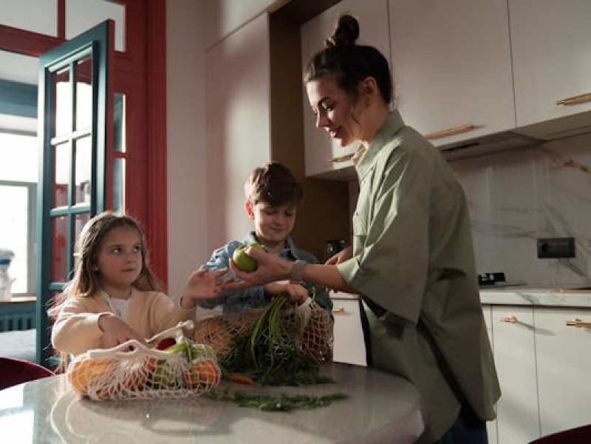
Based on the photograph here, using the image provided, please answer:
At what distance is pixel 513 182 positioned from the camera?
2521 millimetres

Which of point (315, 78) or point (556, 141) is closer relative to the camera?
point (315, 78)

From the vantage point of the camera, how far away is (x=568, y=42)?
79.0 inches

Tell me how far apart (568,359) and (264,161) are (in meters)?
1.82

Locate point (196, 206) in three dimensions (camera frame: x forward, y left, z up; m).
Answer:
(3.50, 0.63, 0.10)

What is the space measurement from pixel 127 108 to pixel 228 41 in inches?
29.3

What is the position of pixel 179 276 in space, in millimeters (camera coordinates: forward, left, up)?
(3396, 717, -334)

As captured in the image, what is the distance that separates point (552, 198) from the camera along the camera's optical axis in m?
2.37

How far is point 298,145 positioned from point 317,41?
1.97 feet

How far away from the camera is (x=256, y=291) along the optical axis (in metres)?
1.12

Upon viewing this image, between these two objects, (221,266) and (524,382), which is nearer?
(221,266)

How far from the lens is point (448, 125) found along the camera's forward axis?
2391 mm

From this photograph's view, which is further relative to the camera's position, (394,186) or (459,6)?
(459,6)

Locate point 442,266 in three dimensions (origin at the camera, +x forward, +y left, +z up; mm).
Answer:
(970, -259, -77)

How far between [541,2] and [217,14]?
2.05m

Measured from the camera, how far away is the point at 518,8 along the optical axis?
2152 mm

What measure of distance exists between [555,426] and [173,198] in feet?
7.90

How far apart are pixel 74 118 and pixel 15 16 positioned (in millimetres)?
720

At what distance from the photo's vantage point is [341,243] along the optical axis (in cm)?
297

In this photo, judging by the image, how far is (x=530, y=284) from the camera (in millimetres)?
2385

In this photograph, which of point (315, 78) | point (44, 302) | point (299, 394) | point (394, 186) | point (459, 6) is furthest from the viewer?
point (44, 302)

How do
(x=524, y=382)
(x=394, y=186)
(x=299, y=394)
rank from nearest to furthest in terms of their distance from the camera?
(x=299, y=394), (x=394, y=186), (x=524, y=382)

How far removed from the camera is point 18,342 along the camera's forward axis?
16.3 feet
